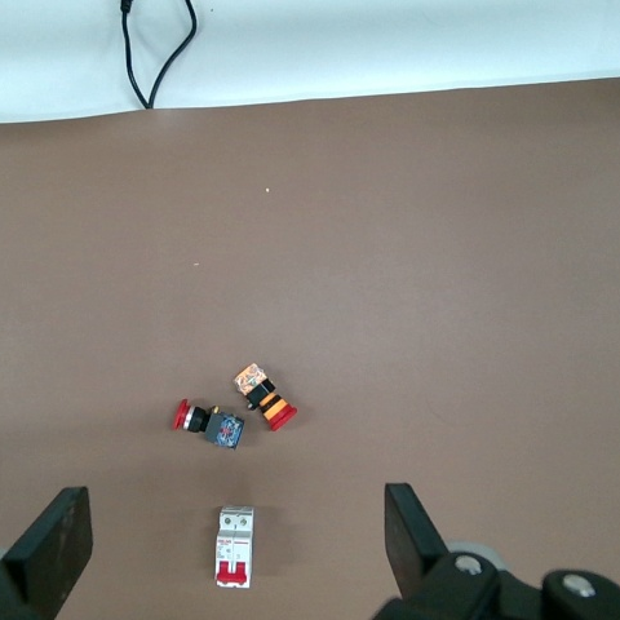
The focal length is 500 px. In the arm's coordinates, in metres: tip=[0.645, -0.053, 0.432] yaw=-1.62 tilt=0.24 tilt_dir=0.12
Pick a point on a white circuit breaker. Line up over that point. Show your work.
White circuit breaker: pixel (234, 541)
Going straight down, the gripper lands at: (273, 405)
Offset right in the picture ≈ -0.041 m
Offset up in the picture ≈ -0.138 m
Picture right, in the arm's axes = (cos(yaw), sin(yaw)) = (cos(-1.62), sin(-1.62)) = (-0.049, -0.999)
Picture up, in the arm's axes = (-sin(yaw), cos(yaw)) = (0.999, -0.049)
Move = offset right · picture right + offset up · picture up = -0.041 · (-0.049, -0.999) + (-0.138) · (0.999, -0.049) = (-0.136, 0.048) m
New position = tip + move = (0.645, -0.053) + (-0.136, 0.048) = (0.509, -0.005) m
Distance to move = √((-0.136)² + 0.048²) = 0.144 m
Lined up before the move (within 0.02 m)? 0.144 ≥ 0.02, so no
